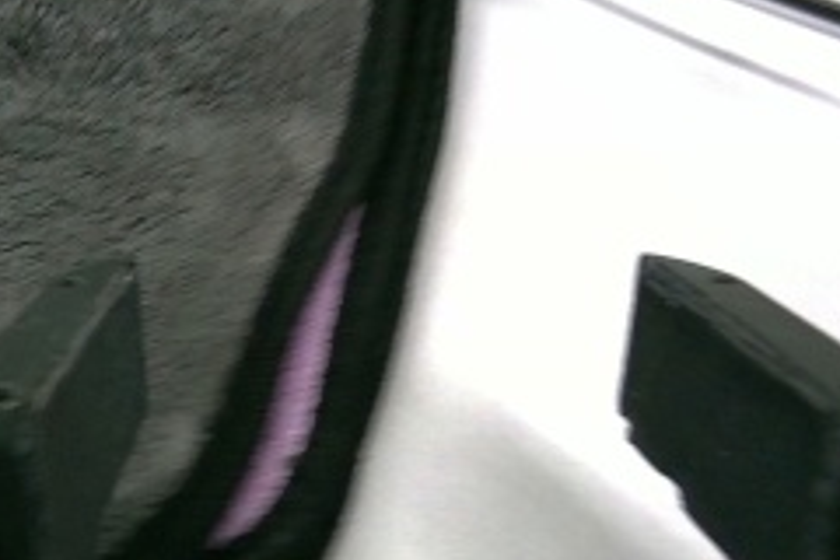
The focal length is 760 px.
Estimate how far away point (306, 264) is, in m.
0.14
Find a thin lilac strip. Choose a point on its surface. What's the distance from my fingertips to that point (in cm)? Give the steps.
Where the fingertips would meet: pixel (376, 313), depth ≈ 11.2 cm
Thin lilac strip: pixel (299, 362), depth ≈ 13.5 cm
Forward = object depth - fingertip depth = 13.5 - 11.2 = 2.3 cm
Right of the fingertips ≈ -1.2 cm
Down from the fingertips ≈ 1.0 cm
Total distance = sqrt(forward^2 + right^2 + down^2) = sqrt(2.3^2 + (-1.2)^2 + 1.0^2) = 2.8 cm
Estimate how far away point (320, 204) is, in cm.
15.0
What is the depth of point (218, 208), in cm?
15.7
